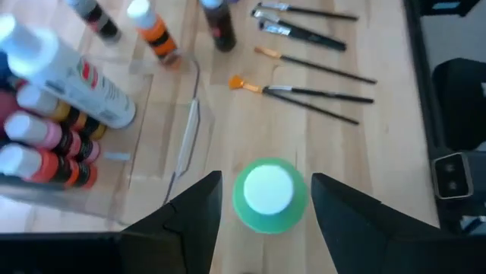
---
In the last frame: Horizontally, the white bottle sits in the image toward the left.
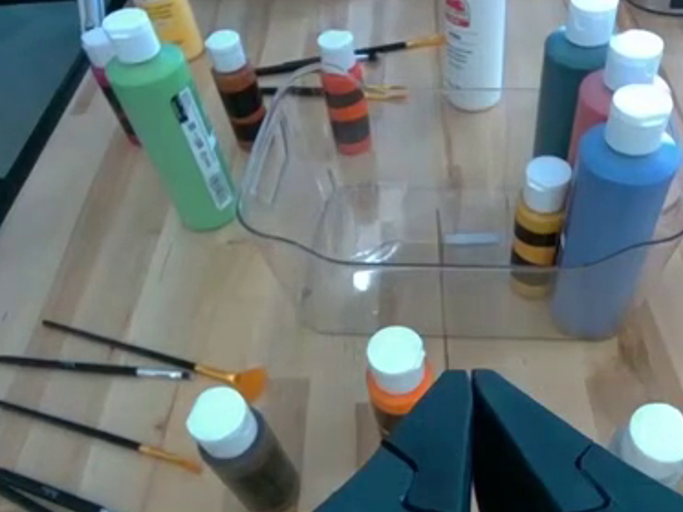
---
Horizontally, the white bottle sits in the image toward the right.
